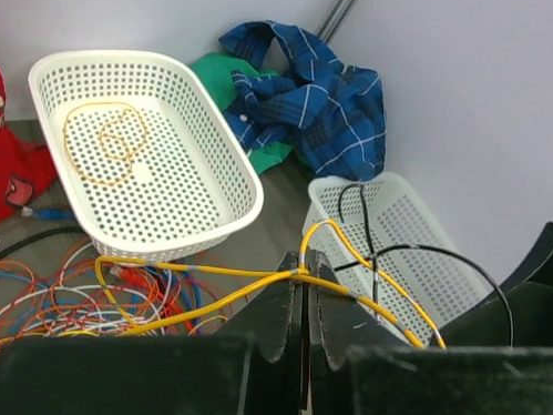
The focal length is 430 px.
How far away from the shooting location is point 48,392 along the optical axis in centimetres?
3.3

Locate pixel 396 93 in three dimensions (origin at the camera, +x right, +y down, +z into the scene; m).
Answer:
(0.231, -0.219, 0.819)

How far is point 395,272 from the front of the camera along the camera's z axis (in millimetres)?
821

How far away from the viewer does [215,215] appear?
2.176 ft

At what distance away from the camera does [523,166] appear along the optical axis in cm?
66.6

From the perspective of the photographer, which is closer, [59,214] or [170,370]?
[170,370]

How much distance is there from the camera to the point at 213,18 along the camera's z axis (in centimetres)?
73.9

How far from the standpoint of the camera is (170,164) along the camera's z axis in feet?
2.273

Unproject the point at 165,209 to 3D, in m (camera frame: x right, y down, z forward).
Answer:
(-0.160, 0.002, 0.639)

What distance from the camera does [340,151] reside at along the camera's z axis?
29.38 inches

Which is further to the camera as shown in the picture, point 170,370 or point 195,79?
point 195,79

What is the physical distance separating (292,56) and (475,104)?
1.095ft

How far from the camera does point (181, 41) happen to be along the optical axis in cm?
74.4

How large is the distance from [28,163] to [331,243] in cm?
43.5

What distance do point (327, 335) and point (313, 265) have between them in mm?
50

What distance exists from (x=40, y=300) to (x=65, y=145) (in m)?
0.243

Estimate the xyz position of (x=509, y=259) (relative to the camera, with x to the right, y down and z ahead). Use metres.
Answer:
(0.398, 0.088, 0.714)

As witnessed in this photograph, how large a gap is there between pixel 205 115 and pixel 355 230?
0.357 m

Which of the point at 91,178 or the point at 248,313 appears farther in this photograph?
the point at 91,178

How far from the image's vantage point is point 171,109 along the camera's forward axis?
2.474 ft

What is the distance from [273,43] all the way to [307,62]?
0.081 m

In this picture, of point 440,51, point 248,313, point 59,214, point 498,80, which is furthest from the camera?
point 440,51

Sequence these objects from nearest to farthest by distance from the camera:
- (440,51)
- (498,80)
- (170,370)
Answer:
(170,370) < (498,80) < (440,51)
